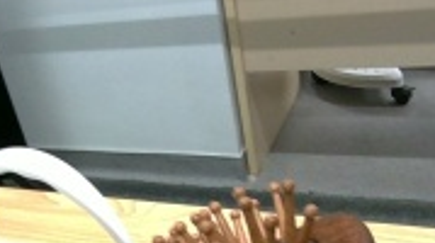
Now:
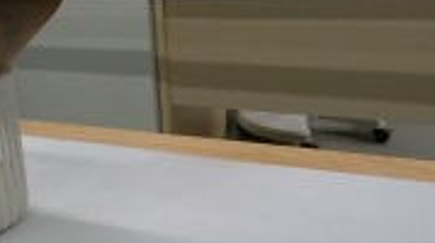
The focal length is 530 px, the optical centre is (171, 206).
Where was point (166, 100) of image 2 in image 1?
[240, 70]
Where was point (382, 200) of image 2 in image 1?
out of view
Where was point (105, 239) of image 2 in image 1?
out of view
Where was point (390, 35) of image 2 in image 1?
out of view
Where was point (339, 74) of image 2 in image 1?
out of view
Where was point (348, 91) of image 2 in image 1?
out of view
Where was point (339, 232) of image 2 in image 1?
out of view
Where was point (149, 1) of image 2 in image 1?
out of view
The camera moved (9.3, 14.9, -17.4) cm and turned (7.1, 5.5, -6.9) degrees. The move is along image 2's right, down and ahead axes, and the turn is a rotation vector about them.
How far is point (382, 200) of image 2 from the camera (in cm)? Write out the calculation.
Match in image 1: out of view, so can't triangulate
Depth ≈ 36.4 cm
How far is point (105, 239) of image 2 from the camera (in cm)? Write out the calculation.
Match in image 1: out of view, so can't triangulate
Depth ≈ 33.7 cm
